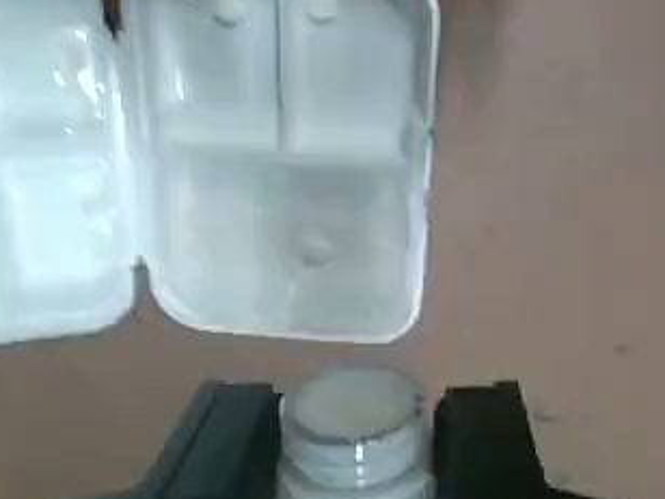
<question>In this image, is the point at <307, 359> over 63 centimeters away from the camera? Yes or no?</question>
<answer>No.</answer>
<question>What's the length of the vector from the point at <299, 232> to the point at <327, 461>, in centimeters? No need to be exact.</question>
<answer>~10 centimeters.</answer>
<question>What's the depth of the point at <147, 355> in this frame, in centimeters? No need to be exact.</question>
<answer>~28 centimeters.</answer>
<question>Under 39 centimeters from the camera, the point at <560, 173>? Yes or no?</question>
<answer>Yes.</answer>
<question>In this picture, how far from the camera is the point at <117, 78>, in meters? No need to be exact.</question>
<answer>~0.21 meters.</answer>
